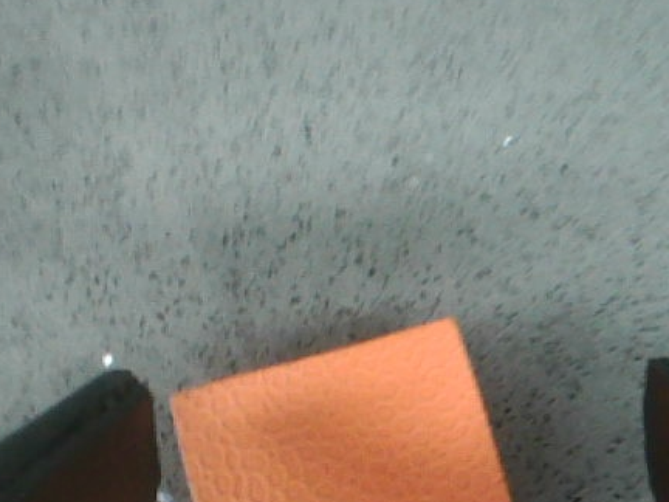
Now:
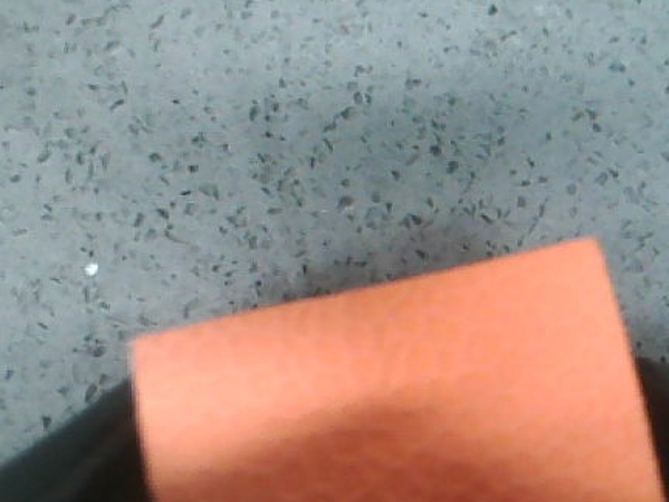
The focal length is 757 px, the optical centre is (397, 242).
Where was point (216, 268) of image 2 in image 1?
[201, 355]
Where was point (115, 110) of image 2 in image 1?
[122, 243]
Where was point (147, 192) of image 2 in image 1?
[148, 302]
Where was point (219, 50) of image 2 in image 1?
[198, 196]
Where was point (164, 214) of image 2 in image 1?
[161, 317]
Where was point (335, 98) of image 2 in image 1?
[284, 226]
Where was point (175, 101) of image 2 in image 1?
[167, 234]
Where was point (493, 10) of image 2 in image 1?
[395, 160]
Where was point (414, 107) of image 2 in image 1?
[342, 231]
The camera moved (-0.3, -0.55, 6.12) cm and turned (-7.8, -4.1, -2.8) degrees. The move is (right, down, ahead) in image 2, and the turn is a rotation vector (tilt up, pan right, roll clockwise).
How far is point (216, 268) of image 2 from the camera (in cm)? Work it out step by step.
In image 1: (201, 355)
Lens distortion: small
Without the rotation = (201, 355) rotated by (7.8, 4.1, 2.8) degrees = (257, 242)
Shift in x = 257 - 216 = 41 px
Pixels from centre = 257 - 397 = -140 px
Depth = (focal length * move right - pixels from centre * move ahead) / shift = (757 * (-0.3) - (-140) * 6.12) / 41 = (-227.1 - (-856.8)) / 41 = 629.7 / 41 = 15.4 cm
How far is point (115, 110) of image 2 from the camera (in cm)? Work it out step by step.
In image 1: (122, 243)
Lens distortion: small
Without the rotation = (122, 243) rotated by (7.8, 4.1, 2.8) degrees = (182, 128)
Shift in x = 182 - 115 = 67 px
Pixels from centre = 182 - 397 = -215 px
Depth = (focal length * move right - pixels from centre * move ahead) / shift = (757 * (-0.3) - (-215) * 6.12) / 67 = (-227.1 - (-1315.8)) / 67 = 1088.7 / 67 = 16.2 cm
